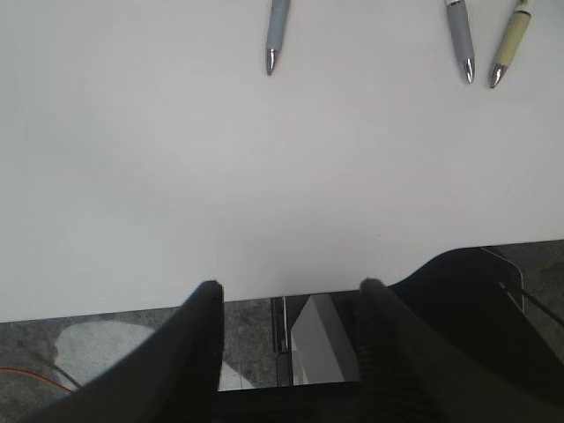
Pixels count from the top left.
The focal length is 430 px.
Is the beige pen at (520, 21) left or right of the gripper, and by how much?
Just about 16.2cm to the right.
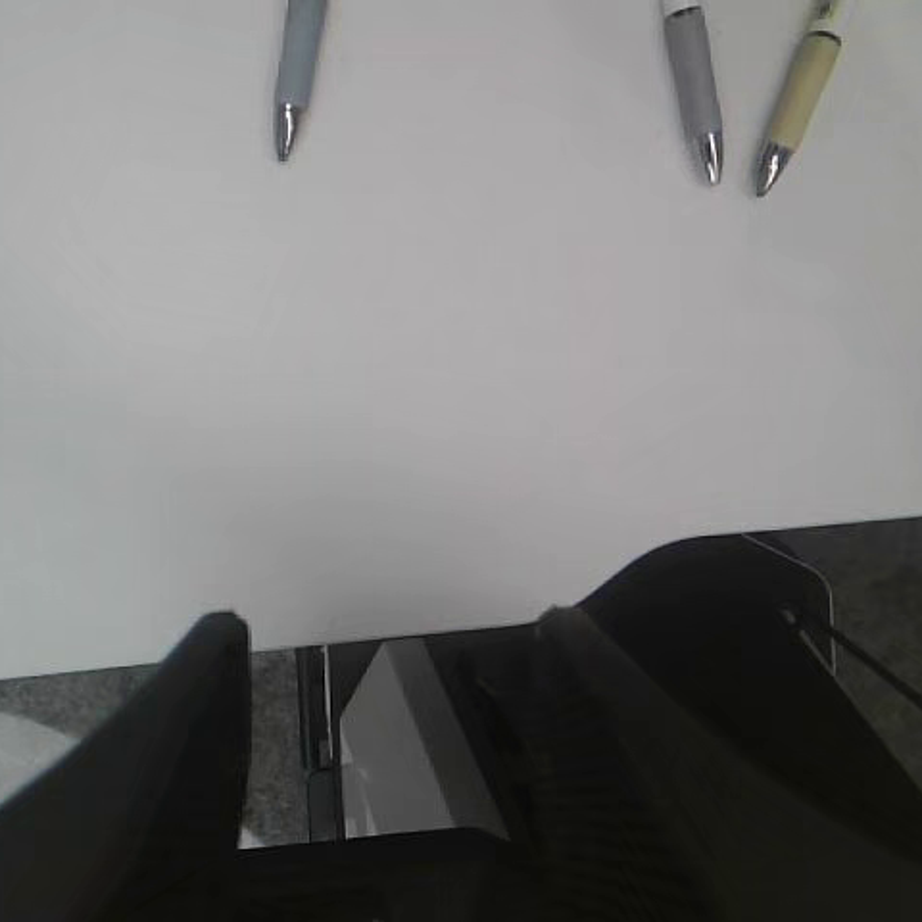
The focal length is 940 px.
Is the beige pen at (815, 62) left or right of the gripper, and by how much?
Just about 13.9cm to the right.
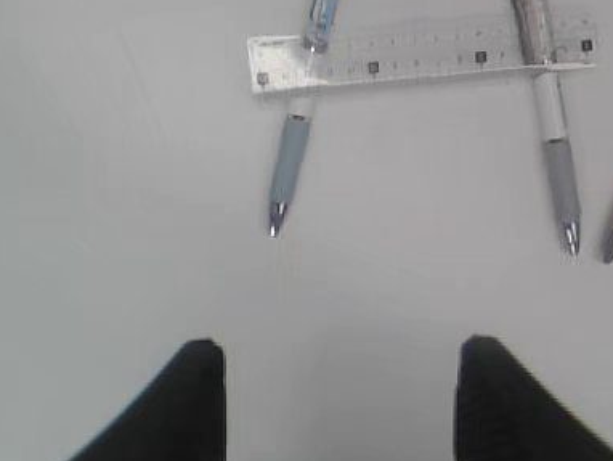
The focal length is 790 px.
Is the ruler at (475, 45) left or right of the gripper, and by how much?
Just about 6.4cm to the right.
